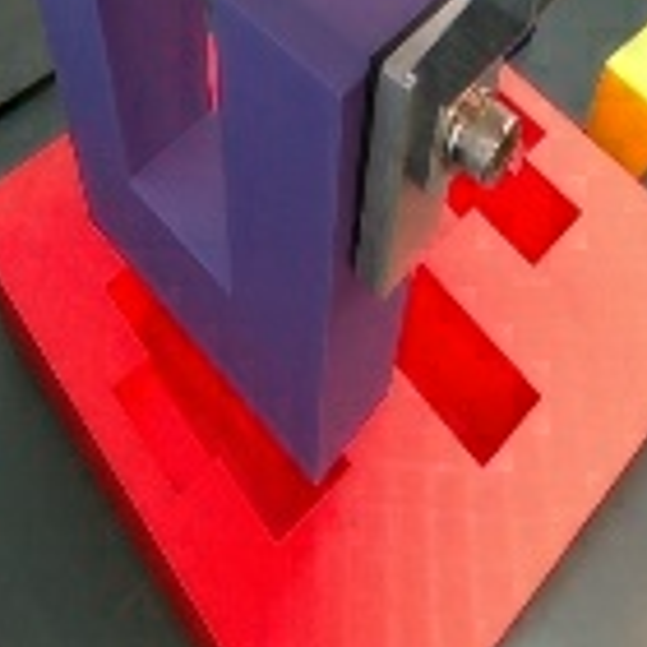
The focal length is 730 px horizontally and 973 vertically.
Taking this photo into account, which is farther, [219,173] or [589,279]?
[589,279]

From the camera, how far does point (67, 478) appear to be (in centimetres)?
29.7

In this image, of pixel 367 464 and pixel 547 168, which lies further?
pixel 547 168

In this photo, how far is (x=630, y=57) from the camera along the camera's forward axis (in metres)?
0.383

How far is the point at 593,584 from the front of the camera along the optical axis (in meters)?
0.296

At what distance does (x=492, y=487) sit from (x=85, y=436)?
5.84 inches

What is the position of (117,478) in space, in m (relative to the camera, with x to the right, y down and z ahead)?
(-0.071, 0.040, 0.244)

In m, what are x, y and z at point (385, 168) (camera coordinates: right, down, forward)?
(0.010, -0.019, 0.122)

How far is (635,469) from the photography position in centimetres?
32.1

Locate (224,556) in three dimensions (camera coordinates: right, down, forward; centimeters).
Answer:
(-3.3, 5.7, 23.4)

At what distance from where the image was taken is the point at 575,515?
250 mm

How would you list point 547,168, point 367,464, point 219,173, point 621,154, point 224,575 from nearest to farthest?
point 219,173 → point 224,575 → point 367,464 → point 547,168 → point 621,154

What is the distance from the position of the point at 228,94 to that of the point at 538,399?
176 millimetres

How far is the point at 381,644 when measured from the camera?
8.89 inches

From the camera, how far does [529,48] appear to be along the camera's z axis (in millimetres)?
441

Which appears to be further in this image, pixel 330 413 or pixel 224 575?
pixel 224 575

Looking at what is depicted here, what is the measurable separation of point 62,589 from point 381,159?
0.215 metres

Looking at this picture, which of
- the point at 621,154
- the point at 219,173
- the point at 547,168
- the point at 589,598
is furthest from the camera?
the point at 621,154

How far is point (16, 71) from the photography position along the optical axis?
0.384 m

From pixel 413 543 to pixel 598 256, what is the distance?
0.413 ft

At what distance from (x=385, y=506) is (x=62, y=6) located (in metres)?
0.153

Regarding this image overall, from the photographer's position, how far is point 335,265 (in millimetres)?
137

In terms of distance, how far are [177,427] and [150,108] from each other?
108 mm
